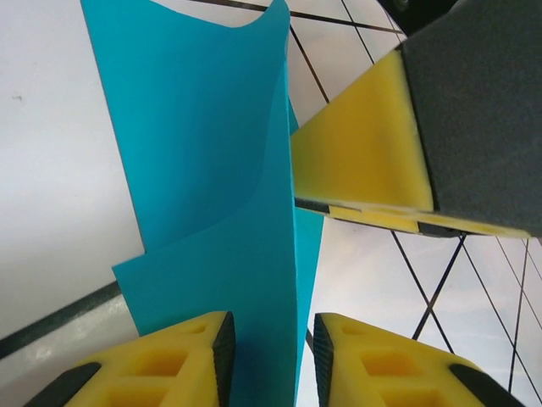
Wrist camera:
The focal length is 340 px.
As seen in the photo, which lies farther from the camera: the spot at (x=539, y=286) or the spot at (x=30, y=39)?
The spot at (x=539, y=286)

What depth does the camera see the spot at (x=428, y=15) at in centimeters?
13.8 centimetres

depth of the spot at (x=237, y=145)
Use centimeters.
13.1 centimetres

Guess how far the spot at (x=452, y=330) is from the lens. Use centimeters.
21.4 centimetres

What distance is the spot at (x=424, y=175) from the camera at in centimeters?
6.9 centimetres

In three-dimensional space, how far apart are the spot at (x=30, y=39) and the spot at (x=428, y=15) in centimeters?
14.5 centimetres

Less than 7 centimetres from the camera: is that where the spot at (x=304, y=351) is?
Nope

